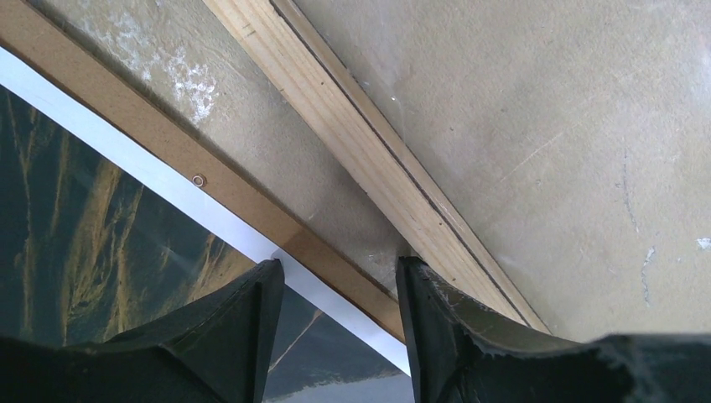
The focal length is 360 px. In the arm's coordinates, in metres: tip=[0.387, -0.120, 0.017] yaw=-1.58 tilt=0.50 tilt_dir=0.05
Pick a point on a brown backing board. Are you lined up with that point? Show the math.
Brown backing board: at (30, 37)
Spot straight below the gripper: (342, 265)
Error right in the picture ≈ -0.103 m
Error up in the picture ≈ 0.085 m
Picture right, in the arm's axes = (cos(yaw), sin(yaw)) = (cos(-1.58), sin(-1.58)) = (-0.009, -1.000)
Picture up, in the arm's axes = (-sin(yaw), cos(yaw)) = (1.000, -0.009)
Move = error right * picture right + error up * picture up = -0.103 * (-0.009, -1.000) + 0.085 * (1.000, -0.009) = (0.086, 0.102) m
Target = tip + move = (0.387, -0.120) + (0.086, 0.102) = (0.473, -0.018) m
Length of the move = sqrt(0.086^2 + 0.102^2) = 0.133 m
Lined up (within 0.02 m)? 0.133 >= 0.02, so no
